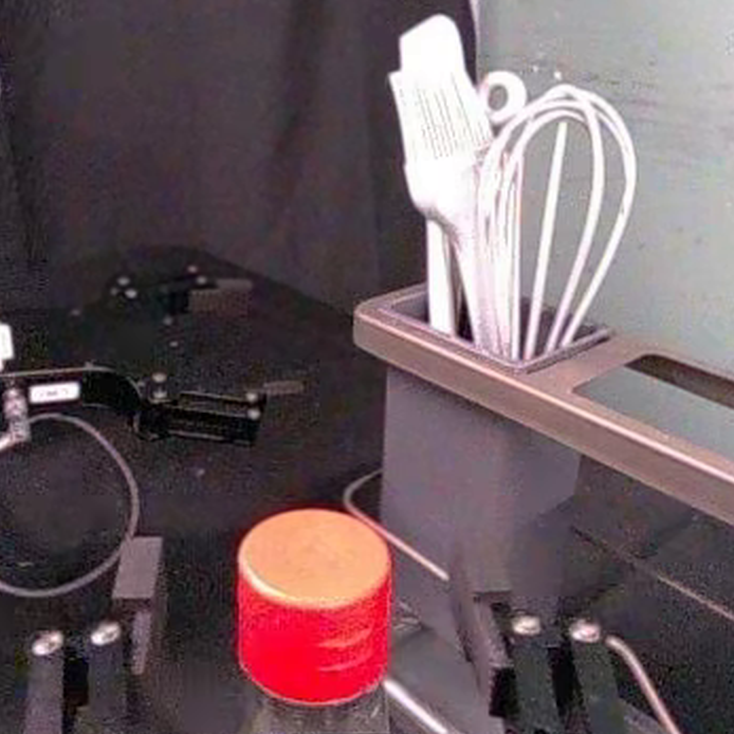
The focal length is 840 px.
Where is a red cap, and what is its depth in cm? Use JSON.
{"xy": [314, 603], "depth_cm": 14.7}
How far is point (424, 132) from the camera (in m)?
0.269
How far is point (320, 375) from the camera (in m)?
0.611
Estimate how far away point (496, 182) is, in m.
0.262
